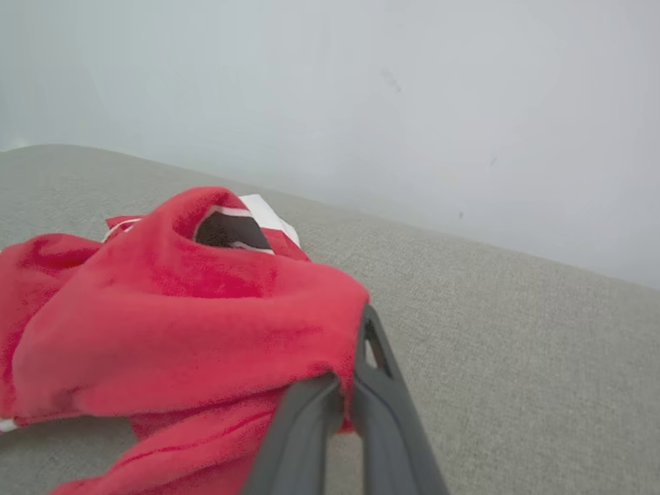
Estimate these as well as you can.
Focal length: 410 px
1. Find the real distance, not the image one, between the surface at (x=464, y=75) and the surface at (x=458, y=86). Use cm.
1.4 cm
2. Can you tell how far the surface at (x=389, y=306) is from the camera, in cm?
27.1 cm
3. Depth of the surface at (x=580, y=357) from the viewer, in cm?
23.8 cm
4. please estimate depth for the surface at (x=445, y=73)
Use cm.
52.0 cm
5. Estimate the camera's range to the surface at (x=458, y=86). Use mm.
522 mm
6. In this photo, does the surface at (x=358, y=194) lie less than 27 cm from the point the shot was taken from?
nope
